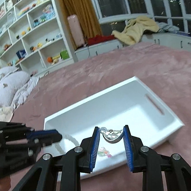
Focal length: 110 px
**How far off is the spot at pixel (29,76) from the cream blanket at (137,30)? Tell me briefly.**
The distance from the cream blanket at (137,30) to the spot at pixel (29,76) is 175.2 centimetres.

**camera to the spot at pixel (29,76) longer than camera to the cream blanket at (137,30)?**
no

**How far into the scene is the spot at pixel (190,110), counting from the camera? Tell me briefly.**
The spot at pixel (190,110) sits 22.5 centimetres from the camera.

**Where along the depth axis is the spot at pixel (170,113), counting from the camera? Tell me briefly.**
From the lens, the spot at pixel (170,113) is about 16.4 centimetres away.

